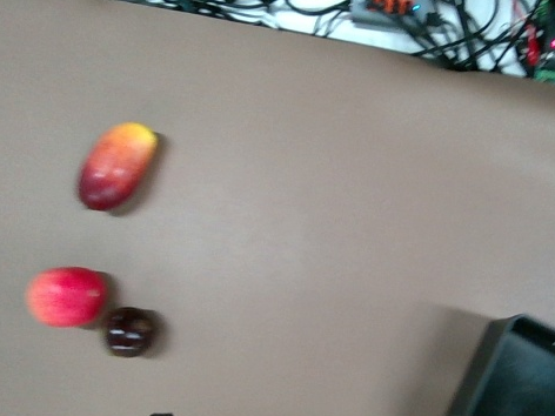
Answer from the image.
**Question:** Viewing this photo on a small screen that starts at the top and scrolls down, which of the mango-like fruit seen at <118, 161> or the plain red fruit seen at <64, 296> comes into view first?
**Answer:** the mango-like fruit

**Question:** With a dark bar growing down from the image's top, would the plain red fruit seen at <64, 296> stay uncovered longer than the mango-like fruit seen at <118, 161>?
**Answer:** yes

